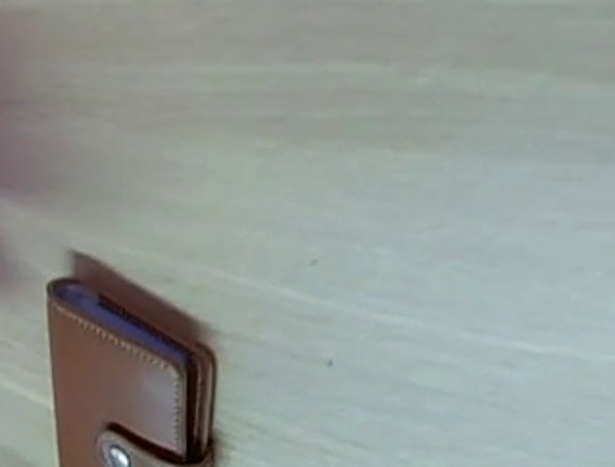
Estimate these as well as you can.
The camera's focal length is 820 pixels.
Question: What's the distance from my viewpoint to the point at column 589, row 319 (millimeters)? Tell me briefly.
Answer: 197 millimeters from the camera.

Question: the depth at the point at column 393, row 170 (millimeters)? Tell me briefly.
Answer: Somewhere near 217 millimeters.

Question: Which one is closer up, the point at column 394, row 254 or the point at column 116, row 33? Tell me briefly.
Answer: The point at column 394, row 254, it seems.

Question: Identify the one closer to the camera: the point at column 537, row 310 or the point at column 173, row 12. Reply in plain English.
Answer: The point at column 537, row 310, by the look of it.

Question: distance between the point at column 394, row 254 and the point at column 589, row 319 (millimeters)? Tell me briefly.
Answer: 57 millimeters

